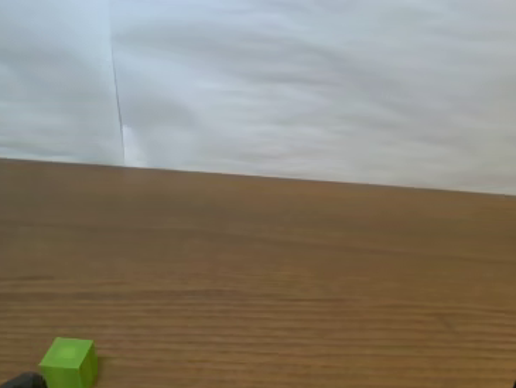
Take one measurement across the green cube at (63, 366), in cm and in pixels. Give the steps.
Physical size: about 3.6 cm
Endpoints: (40, 364), (96, 369)
Apparent size = sqrt((96 - 40)^2 + (369 - 364)^2) = 56 px
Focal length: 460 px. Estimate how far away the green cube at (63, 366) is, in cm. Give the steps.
Distance from the camera = focal length * physical size / apparent size = 460 * 3.6 / 56 = 29.6 cm
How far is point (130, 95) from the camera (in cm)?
59.1
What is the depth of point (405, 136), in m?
0.600
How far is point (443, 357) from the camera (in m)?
0.362
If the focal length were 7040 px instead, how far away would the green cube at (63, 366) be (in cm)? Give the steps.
Distance from the camera = focal length * physical size / apparent size = 7040 * 3.6 / 56 = 452.6 cm
